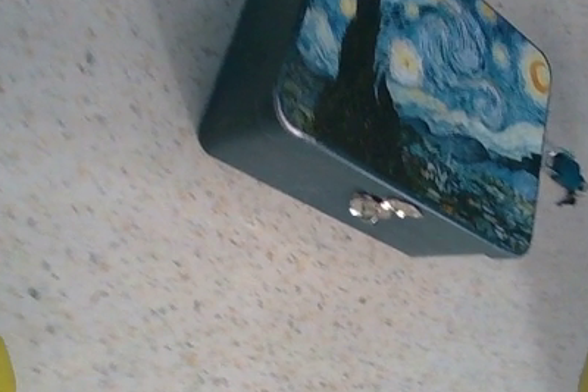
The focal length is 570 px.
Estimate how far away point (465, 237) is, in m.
0.284
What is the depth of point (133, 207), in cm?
26.1
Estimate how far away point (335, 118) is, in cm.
23.9
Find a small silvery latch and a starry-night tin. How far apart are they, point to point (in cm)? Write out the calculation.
Small silvery latch: at (366, 207), depth: about 28.2 cm
Starry-night tin: at (377, 94), depth: about 25.5 cm
Gap across the image: about 5.3 cm
Depth gap = 28.2 - 25.5 = 2.7 cm
Distance = sqrt(gap across the image^2 + depth gap^2) = sqrt(5.3^2 + 2.7^2) = 5.9 cm
